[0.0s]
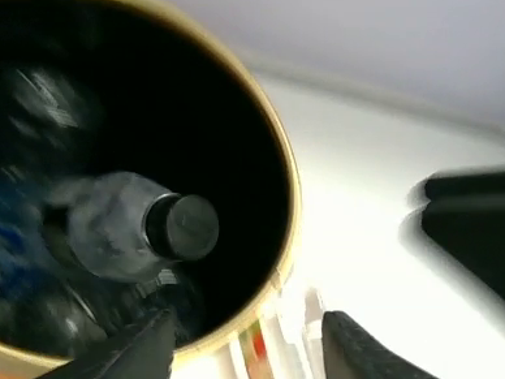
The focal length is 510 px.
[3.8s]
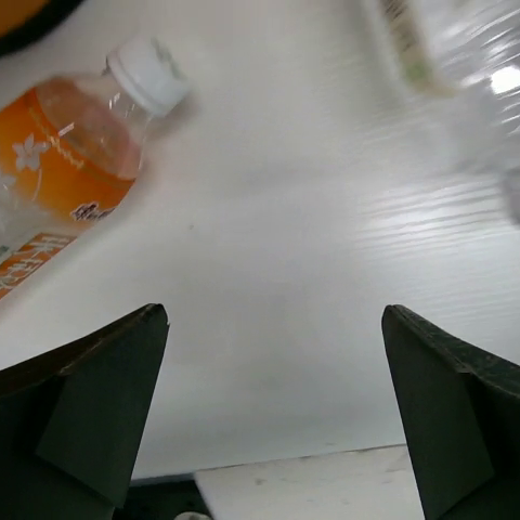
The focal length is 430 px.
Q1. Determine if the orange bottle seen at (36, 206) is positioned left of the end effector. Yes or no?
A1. Yes

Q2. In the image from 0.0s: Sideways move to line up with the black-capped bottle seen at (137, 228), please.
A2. Left: 2.4 in

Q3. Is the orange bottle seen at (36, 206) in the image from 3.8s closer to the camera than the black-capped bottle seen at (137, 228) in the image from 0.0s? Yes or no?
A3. Yes

